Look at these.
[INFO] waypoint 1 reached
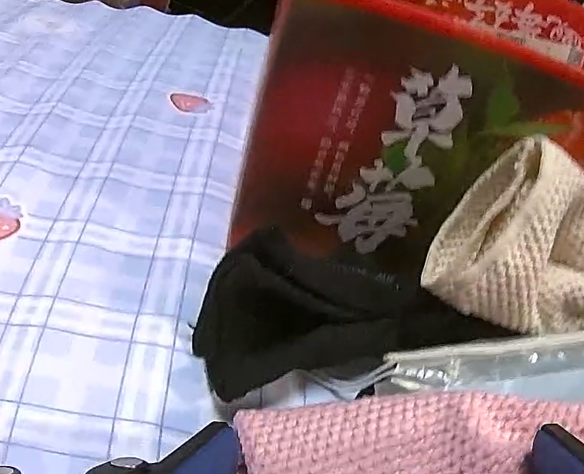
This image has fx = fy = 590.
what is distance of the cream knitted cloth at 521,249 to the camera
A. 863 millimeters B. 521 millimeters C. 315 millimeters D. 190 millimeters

D

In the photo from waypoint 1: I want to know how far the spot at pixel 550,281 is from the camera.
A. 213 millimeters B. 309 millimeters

A

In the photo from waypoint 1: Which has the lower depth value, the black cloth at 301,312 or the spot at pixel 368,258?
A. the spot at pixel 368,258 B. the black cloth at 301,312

B

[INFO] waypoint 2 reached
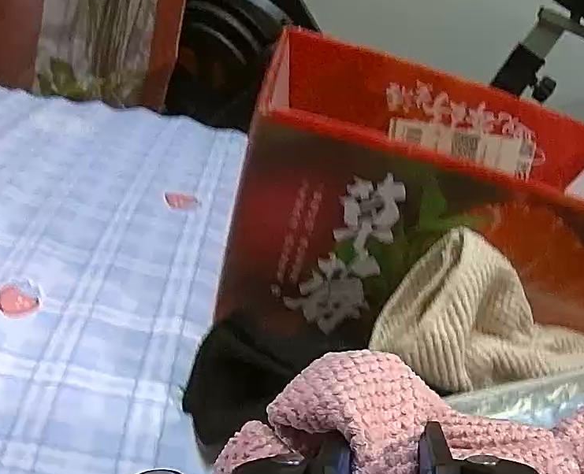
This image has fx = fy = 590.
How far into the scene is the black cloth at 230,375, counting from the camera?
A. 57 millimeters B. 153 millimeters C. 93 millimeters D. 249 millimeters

D

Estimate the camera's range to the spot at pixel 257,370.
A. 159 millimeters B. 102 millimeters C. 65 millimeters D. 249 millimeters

D

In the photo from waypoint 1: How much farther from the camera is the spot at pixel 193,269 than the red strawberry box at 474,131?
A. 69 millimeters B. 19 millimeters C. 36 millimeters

C

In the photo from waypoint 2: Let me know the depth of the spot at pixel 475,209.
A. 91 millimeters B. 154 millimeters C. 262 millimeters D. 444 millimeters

C

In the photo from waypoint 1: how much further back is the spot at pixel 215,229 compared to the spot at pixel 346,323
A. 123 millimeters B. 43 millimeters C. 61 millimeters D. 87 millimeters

C

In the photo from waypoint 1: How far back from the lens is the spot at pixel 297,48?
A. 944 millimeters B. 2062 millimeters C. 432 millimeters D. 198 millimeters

D

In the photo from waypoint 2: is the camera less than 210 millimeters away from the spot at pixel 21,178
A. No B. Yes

A

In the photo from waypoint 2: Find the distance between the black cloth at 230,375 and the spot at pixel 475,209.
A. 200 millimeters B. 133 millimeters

B

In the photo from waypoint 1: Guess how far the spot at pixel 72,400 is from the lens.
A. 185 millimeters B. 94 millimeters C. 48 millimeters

A

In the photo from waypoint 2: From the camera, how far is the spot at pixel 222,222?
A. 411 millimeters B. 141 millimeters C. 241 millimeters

A

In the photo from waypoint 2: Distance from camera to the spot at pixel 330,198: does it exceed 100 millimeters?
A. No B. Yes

B

